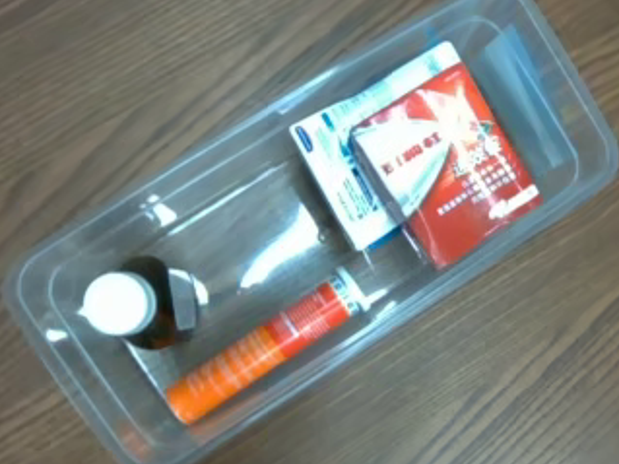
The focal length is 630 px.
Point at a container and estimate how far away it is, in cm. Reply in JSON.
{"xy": [226, 216], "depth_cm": 41.7}
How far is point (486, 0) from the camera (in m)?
0.347
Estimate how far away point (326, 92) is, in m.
0.354
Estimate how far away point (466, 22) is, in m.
0.361
